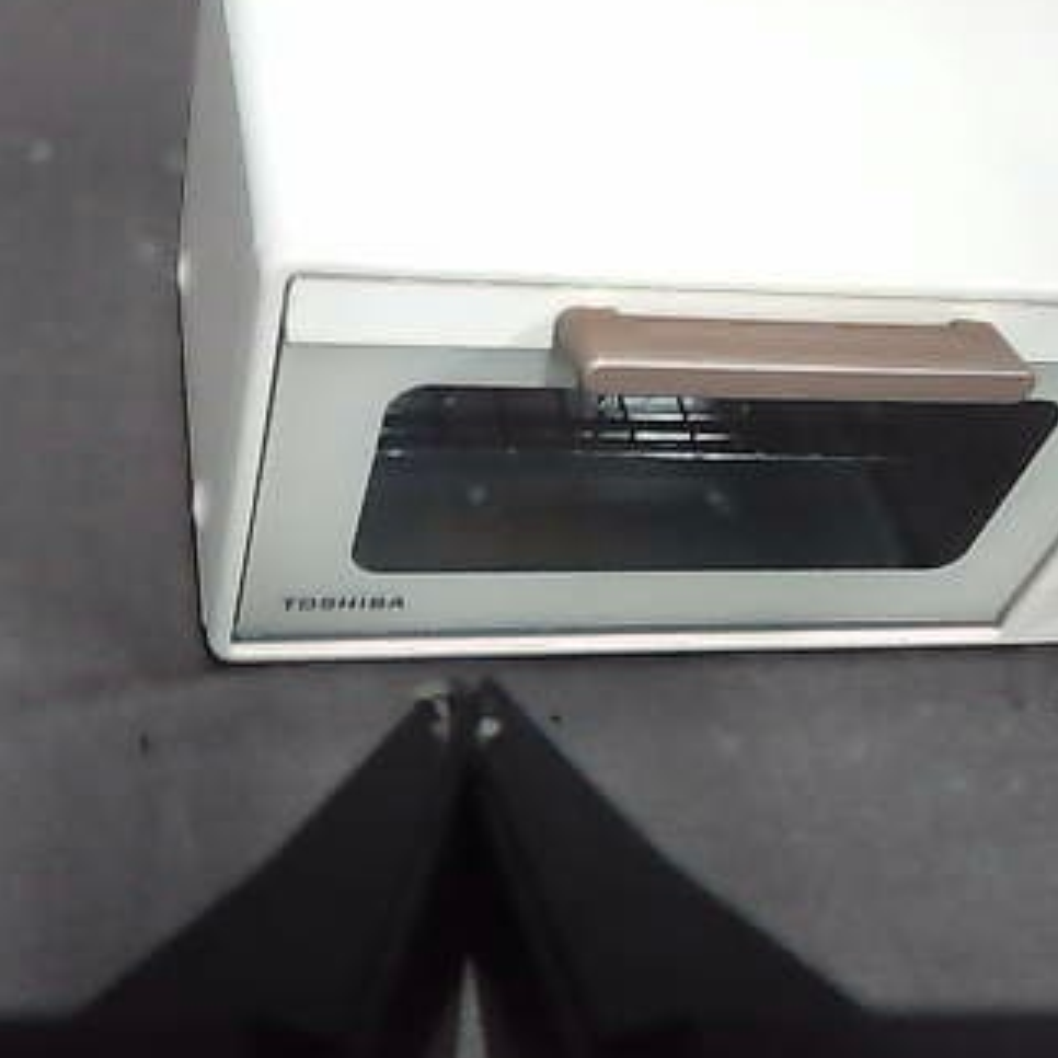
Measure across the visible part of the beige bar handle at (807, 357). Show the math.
Actual size ~ 13.3 cm
Opposite edges: (559, 348), (1025, 365)
Apparent size = sqrt((1025 - 559)**2 + (365 - 348)**2) = 466 px
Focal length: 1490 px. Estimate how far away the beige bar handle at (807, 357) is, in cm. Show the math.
Depth = focal length * actual size / apparent size = 1490 * 13.3 / 466 = 42.5 cm
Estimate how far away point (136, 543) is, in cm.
55.7
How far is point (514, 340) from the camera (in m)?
0.404
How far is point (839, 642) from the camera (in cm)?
56.0
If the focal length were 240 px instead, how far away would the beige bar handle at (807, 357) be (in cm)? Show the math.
Depth = focal length * actual size / apparent size = 240 * 13.3 / 466 = 6.8 cm
